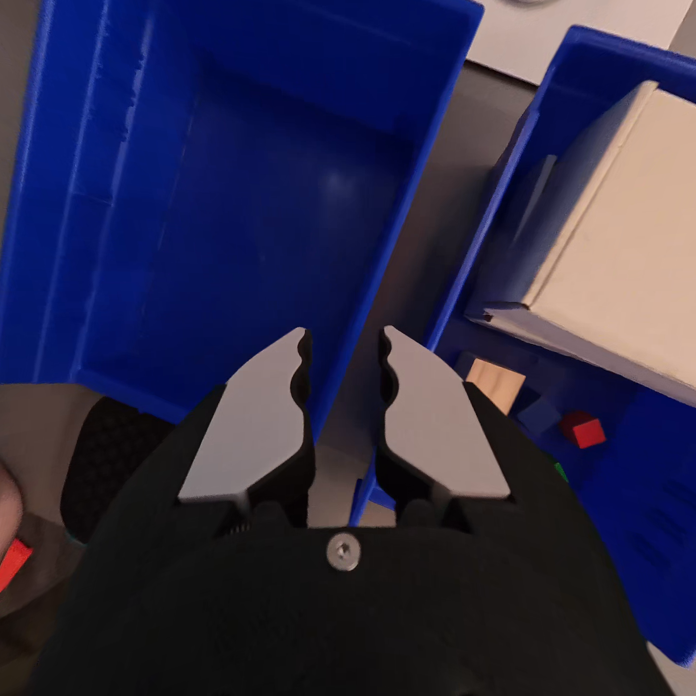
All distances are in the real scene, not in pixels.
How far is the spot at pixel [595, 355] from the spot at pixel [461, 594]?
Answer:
17.8 cm
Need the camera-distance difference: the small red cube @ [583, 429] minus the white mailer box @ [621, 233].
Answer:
10.2 cm
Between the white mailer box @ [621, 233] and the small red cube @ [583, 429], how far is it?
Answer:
16.8 cm
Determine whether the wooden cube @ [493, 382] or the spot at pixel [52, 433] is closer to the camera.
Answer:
the wooden cube @ [493, 382]
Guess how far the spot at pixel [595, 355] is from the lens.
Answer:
16.8 cm
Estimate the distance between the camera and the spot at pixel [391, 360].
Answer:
10.6 cm
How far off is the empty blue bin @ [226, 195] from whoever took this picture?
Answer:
25.0 cm
